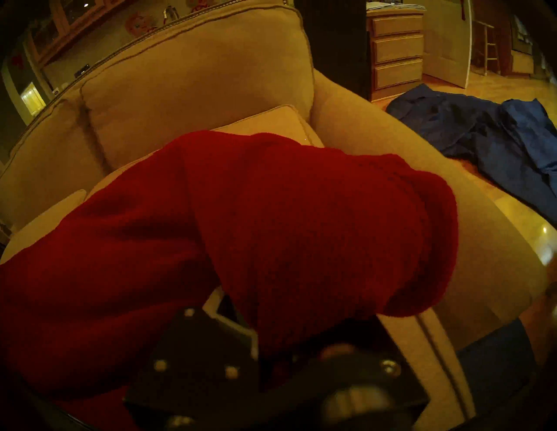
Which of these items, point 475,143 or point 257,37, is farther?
point 475,143

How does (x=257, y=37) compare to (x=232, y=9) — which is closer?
(x=257, y=37)

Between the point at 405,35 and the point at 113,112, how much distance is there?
192.9 cm

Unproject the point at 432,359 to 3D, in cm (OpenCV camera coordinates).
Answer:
(12.5, 11.7, 13.8)

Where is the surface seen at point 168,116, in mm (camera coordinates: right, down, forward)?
(-259, -239, 488)

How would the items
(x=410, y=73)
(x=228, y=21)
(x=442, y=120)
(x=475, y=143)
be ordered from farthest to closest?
(x=410, y=73) → (x=442, y=120) → (x=475, y=143) → (x=228, y=21)

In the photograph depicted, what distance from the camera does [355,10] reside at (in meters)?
0.961

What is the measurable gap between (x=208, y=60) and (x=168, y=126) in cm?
18.4

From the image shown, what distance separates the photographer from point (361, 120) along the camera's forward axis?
1.359ft

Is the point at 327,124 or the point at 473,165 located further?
the point at 473,165

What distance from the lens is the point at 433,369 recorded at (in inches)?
5.23

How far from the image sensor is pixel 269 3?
446 mm

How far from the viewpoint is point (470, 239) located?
0.195 m

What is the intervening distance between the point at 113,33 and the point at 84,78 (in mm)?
1529

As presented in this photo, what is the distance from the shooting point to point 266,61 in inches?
18.37

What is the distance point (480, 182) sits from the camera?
3.072ft

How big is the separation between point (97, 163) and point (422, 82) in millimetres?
2402

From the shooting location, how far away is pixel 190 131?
50.4 cm

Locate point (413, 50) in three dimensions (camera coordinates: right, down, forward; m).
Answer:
(1.077, -1.270, 1.352)

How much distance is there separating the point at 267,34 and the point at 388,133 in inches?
14.44

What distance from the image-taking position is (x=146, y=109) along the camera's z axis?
481 mm

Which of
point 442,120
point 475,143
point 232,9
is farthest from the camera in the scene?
point 442,120

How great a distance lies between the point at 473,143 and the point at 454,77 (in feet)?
3.383
